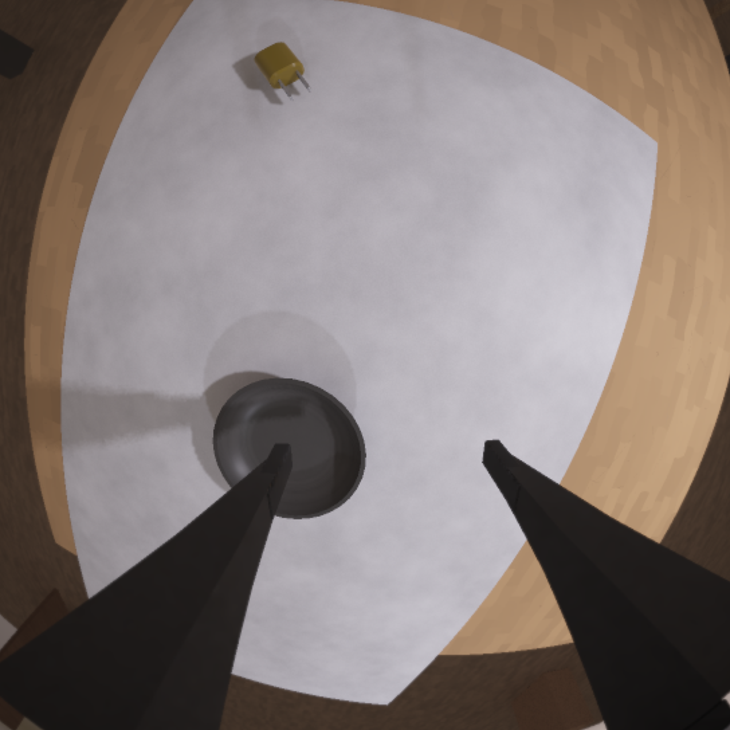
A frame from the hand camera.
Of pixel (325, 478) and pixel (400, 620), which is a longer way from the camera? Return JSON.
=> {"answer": "pixel (400, 620)"}
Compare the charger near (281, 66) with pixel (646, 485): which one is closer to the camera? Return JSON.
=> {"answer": "charger near (281, 66)"}
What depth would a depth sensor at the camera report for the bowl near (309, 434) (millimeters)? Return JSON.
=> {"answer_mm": 216}
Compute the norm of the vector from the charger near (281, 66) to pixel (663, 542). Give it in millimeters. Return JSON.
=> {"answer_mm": 2516}
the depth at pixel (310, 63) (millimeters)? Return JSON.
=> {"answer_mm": 170}
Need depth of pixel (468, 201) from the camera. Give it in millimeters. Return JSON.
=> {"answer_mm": 191}
